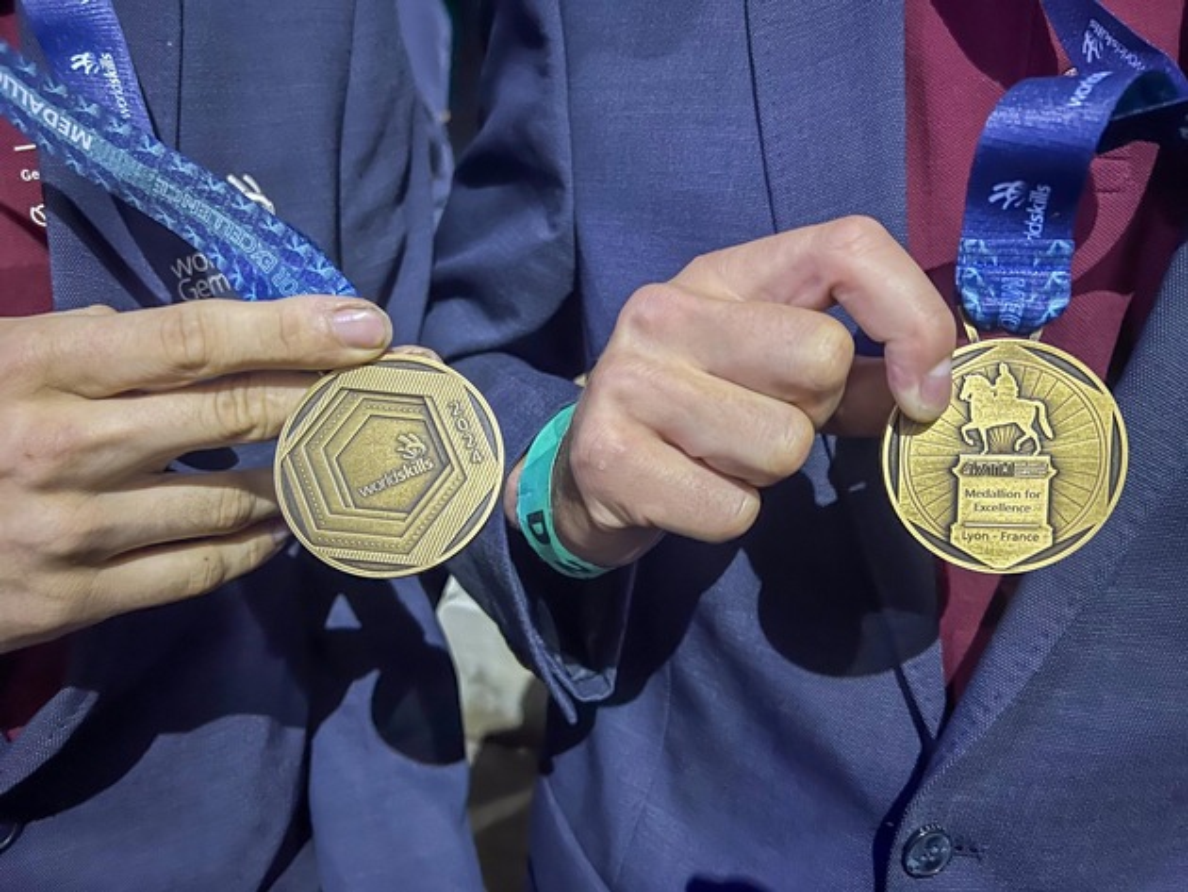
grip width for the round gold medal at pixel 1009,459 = 7 cm
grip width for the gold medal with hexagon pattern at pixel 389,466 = 7 cm
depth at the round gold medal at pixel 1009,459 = 44 cm
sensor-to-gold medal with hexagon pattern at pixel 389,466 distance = 45 cm
